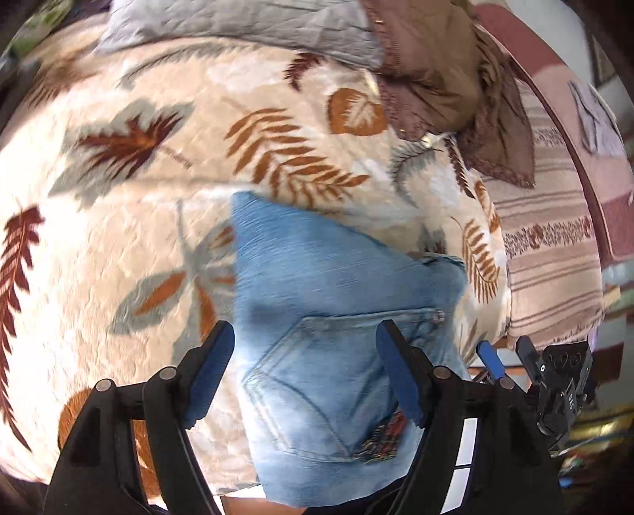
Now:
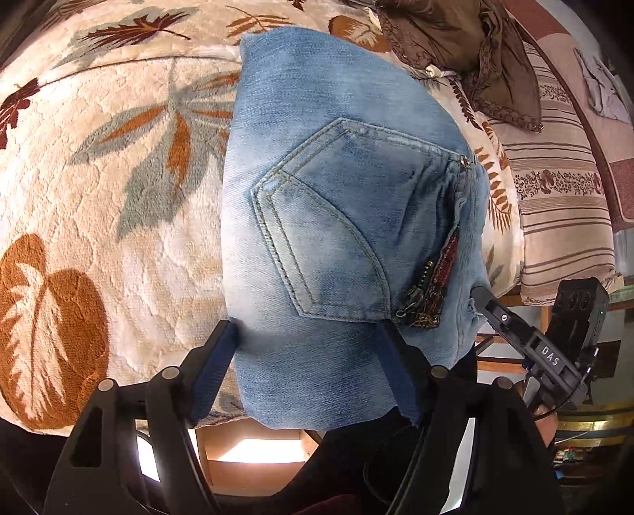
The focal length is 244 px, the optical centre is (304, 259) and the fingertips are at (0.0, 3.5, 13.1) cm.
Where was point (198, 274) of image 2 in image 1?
[240, 416]
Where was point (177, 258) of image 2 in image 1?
[223, 408]
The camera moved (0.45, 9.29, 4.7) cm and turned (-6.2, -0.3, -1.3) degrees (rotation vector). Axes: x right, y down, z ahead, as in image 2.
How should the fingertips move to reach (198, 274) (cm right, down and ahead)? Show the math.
Match in image 1: (240, 416)
Lens distortion: too large to triangulate
Depth ≈ 11.7 cm
Right of the camera ≈ -5.4 cm
Down from the camera ≈ 0.8 cm
From the fingertips = (right, down, depth) - fingertips = (-5.4, 0.8, 11.7) - (0.0, 3.5, 13.1) = (-5.4, -2.7, -1.4) cm
If I closed now, would that point be between the fingertips? no
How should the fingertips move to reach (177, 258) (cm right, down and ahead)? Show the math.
Match in image 1: (223, 408)
Lens distortion: too large to triangulate
Depth ≈ 11.3 cm
Right of the camera ≈ -6.5 cm
Down from the camera ≈ 0.0 cm
From the fingertips = (right, down, depth) - fingertips = (-6.5, 0.0, 11.3) - (0.0, 3.5, 13.1) = (-6.5, -3.5, -1.8) cm
If I closed now, would that point be between the fingertips? no
